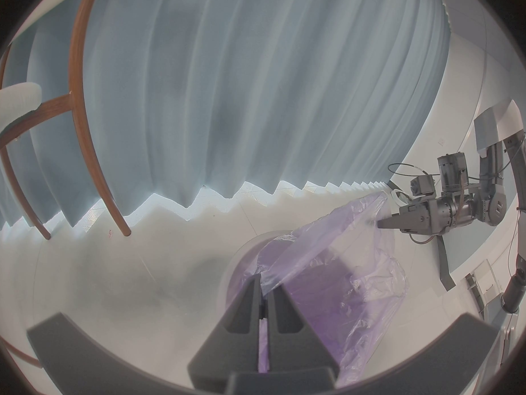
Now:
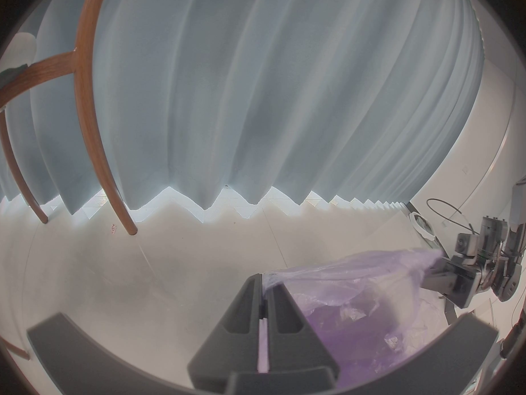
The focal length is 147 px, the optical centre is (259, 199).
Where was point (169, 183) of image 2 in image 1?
[154, 189]
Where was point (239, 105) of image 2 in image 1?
[200, 116]
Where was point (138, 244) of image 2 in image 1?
[133, 245]
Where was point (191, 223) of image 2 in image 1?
[177, 222]
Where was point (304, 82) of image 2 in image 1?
[250, 89]
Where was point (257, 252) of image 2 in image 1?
[236, 239]
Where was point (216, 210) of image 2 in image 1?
[197, 207]
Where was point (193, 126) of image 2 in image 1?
[166, 139]
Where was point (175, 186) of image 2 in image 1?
[159, 192]
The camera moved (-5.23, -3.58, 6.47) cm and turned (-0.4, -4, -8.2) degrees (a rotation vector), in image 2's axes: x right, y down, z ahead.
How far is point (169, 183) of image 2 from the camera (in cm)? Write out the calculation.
Same point in image 1: (154, 189)
Lens distortion: too large to triangulate
Depth by eye: about 40.6 cm
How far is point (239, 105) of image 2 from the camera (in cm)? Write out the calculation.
Same point in image 1: (200, 116)
Lens distortion: too large to triangulate
Depth by eye: about 27.1 cm
